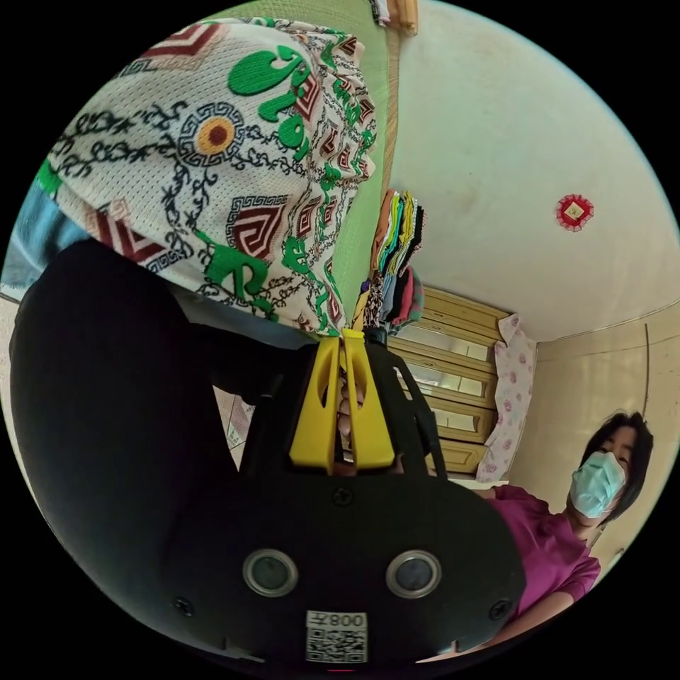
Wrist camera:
The point at column 465, row 347 is how far from the camera? No need to be exact. Tell me briefly.
Answer: The z-distance from the camera to the point at column 465, row 347 is 7 ft.
The point at column 495, row 433 is how far from the camera? No need to be exact. Tell me briefly.
Answer: The z-distance from the camera to the point at column 495, row 433 is 6 ft.
The point at column 451, row 263 is how far from the camera? No need to be exact. Tell me briefly.
Answer: The z-distance from the camera to the point at column 451, row 263 is 6 ft.
The point at column 418, row 236 is how far from the camera? No need to be exact. Tell me briefly.
Answer: The z-distance from the camera to the point at column 418, row 236 is 4 ft.
The point at column 461, row 333 is how far from the camera? No need to be exact. Tell me briefly.
Answer: The z-distance from the camera to the point at column 461, row 333 is 7 ft.
